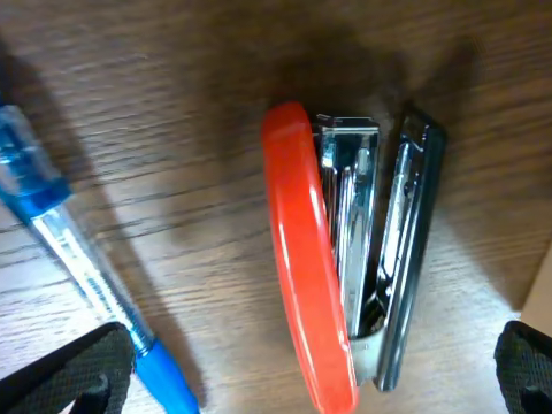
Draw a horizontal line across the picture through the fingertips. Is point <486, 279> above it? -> Yes.
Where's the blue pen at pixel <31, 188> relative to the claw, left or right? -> Left.
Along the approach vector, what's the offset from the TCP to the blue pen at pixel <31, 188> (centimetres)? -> 0.9 centimetres.
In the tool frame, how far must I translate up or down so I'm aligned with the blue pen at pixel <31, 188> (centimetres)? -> 3.8 centimetres up.
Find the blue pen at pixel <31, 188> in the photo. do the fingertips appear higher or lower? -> Lower.
